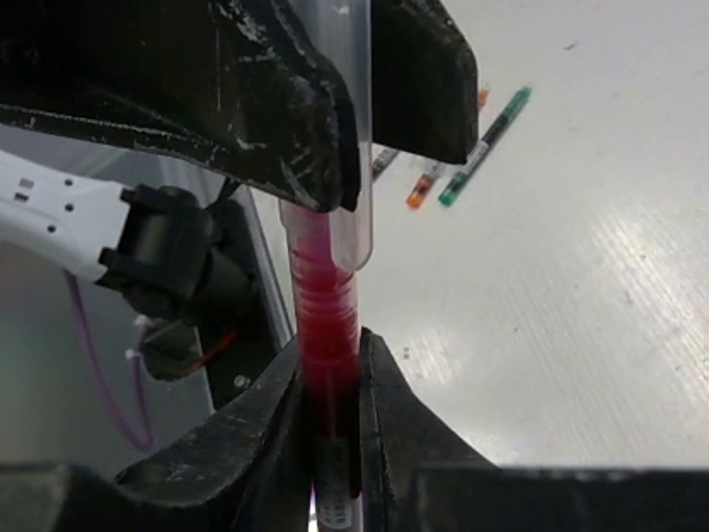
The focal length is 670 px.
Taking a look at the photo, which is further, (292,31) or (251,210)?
(251,210)

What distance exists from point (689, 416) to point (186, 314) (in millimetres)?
366

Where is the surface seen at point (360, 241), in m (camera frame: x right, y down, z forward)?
(0.001, -0.004, 0.096)

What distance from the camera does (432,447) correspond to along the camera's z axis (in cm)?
8.5

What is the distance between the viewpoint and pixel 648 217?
1.498 ft

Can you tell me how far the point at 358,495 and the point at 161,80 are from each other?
0.08 m

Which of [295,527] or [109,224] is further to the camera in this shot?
[109,224]

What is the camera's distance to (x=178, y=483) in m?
0.07

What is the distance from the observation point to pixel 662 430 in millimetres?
402

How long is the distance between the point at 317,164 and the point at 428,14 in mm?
22

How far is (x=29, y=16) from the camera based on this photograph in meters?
0.11

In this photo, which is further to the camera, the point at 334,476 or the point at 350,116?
the point at 334,476

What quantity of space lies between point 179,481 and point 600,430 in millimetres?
395

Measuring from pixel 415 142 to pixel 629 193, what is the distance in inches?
17.03

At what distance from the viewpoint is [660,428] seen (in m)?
0.40

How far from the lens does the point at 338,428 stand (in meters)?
0.12

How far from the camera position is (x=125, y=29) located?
0.291 ft

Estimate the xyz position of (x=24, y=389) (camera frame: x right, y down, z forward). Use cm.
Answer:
(-34.0, 12.7, 68.9)

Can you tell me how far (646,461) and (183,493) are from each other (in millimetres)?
395

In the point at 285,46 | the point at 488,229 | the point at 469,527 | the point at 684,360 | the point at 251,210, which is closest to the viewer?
the point at 469,527

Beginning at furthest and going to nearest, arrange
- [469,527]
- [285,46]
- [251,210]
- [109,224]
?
[251,210] > [109,224] > [285,46] > [469,527]

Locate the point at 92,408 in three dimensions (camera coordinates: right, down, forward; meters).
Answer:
(-0.247, 0.134, 0.633)

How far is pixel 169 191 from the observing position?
505mm
